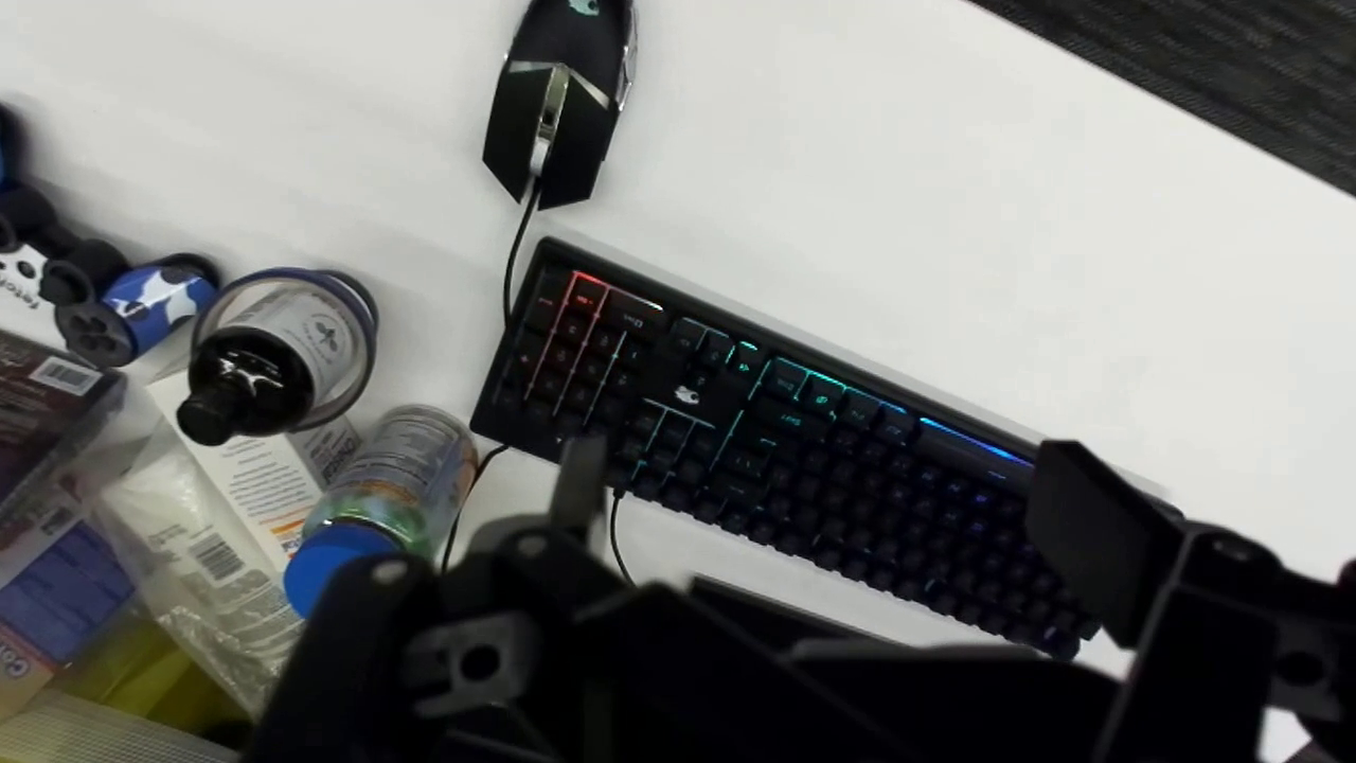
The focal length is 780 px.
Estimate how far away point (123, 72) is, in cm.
41.3
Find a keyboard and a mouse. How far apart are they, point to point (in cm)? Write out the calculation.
Keyboard: at (765, 438), depth ≈ 48.2 cm
Mouse: at (567, 75), depth ≈ 37.5 cm
Gap across the image ≈ 21.2 cm
Depth gap = 48.2 − 37.5 = 10.7 cm
Distance = √(gap across the image² + depth gap²) = √(21.2² + 10.7²) = 23.7 cm
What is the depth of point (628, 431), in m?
0.48
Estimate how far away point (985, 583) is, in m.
0.53
